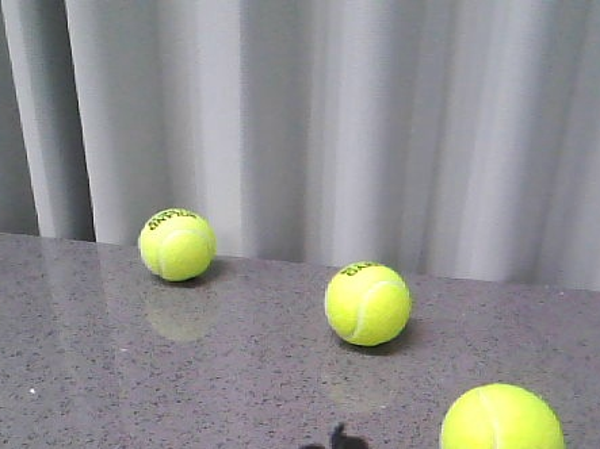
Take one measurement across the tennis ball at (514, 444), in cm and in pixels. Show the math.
True span ≈ 6.7 cm
Edge pixels: (439, 444), (565, 444)
Span in the image = 565 - 439 = 126 px
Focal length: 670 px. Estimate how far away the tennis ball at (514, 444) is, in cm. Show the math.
Distance = focal length × true span / span in the image = 670 × 6.7 / 126 = 35.6 cm
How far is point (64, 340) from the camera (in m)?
0.53
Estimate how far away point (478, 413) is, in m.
0.36
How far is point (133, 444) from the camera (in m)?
0.42
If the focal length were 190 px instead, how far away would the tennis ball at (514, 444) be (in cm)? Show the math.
Distance = focal length × true span / span in the image = 190 × 6.7 / 126 = 10.1 cm
